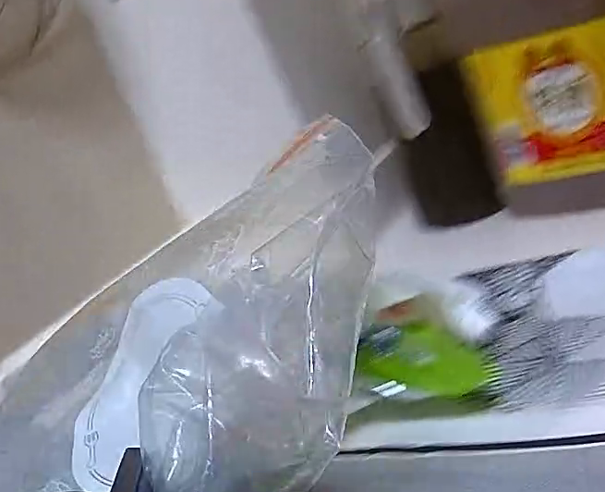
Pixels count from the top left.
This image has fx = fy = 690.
How much distance separates the camera from pixel (344,483)?
=> about 27.7 cm
Which is farther out, pixel (305,87) or pixel (599,74)?
=> pixel (305,87)
Is a green wrapper visible?
=> yes
